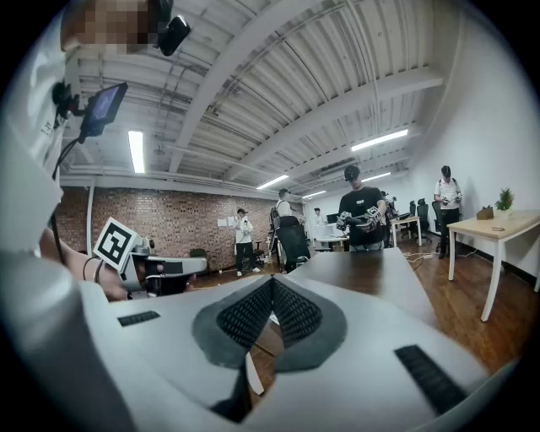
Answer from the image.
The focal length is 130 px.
**Tell me the distance between the spot at pixel (213, 175) and the spot at pixel (174, 143). [metres] Answer in JSON.**
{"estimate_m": 1.79}

**how far is the spot at pixel (317, 173) from the spot at pixel (315, 143) in real life
[metres] Answer in JSON.**
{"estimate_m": 1.97}

**the depth at the spot at pixel (315, 143) in metres? Answer in JSON.**
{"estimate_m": 2.85}

